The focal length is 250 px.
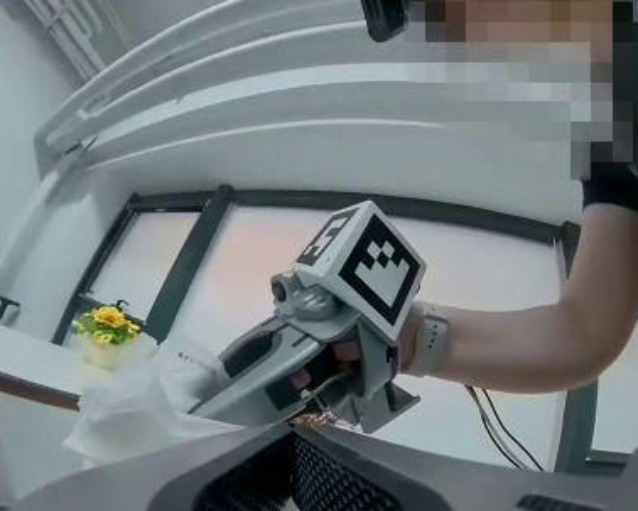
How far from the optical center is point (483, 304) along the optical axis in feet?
2.816

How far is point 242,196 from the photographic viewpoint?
55.24 inches

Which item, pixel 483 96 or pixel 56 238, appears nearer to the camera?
pixel 483 96

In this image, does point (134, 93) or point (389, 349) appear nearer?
point (389, 349)

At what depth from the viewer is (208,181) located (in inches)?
56.23

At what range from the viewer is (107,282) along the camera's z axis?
1367 mm

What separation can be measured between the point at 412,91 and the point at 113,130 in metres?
2.112

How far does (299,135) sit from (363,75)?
0.375m

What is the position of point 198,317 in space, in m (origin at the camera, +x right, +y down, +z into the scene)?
(-0.564, 0.283, 1.084)

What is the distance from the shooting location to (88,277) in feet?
4.472

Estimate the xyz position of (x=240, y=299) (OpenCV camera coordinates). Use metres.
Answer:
(-0.350, 0.192, 1.090)

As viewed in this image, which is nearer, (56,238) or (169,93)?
(169,93)

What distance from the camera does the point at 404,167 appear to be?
1.032m

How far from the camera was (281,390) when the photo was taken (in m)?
0.129

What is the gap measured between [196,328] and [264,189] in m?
0.806

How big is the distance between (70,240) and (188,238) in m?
0.964

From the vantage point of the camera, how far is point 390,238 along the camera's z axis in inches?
6.82

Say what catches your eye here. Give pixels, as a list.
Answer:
- tissue pack (129, 407)
